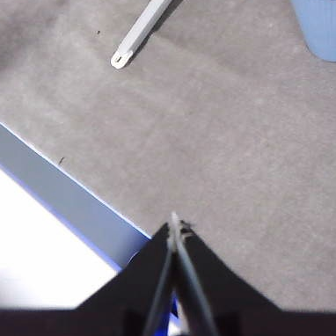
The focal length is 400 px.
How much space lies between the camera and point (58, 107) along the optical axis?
0.446 m

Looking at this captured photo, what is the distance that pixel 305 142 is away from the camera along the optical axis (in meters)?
0.338

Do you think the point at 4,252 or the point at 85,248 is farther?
the point at 4,252

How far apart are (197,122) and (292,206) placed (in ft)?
0.387

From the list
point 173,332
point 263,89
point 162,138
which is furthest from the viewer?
point 162,138

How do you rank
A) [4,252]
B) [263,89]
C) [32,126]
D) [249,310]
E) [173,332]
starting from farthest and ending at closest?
[32,126] > [4,252] > [263,89] > [173,332] > [249,310]

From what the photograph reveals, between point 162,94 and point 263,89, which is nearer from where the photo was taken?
point 263,89

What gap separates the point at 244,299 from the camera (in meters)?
0.084

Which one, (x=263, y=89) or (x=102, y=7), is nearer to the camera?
(x=263, y=89)

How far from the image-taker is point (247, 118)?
1.191ft

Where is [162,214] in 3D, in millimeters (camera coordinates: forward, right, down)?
(367, -5, 43)

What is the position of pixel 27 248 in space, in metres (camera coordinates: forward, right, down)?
(0.408, -0.142, 0.081)

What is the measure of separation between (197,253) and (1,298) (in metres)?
0.359

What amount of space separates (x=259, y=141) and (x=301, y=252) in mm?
101

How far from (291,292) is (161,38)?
28.0 cm

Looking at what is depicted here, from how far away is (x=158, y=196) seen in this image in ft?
1.224

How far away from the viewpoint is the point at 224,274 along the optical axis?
3.76 inches

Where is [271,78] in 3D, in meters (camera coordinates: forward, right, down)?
(0.365, 0.096, -0.083)

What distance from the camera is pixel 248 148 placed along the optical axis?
35.5 cm

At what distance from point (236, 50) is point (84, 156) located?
0.615ft

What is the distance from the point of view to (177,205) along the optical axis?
364 millimetres

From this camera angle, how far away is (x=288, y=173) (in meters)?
0.336

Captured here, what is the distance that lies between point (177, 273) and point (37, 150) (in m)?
0.358
